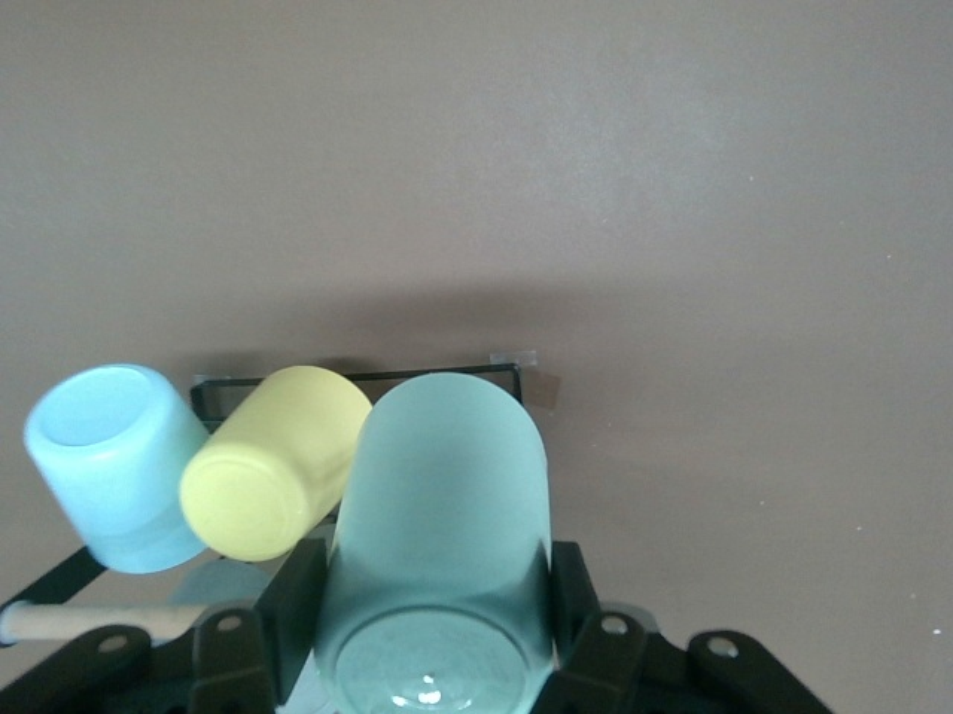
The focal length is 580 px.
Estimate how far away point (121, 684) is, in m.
0.098
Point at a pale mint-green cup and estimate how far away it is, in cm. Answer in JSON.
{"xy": [440, 491], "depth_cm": 14.9}
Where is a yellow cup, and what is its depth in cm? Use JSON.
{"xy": [276, 461], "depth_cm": 24.3}
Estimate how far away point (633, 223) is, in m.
0.355
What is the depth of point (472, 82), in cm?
34.3
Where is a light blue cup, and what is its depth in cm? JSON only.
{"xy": [112, 461], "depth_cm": 24.4}
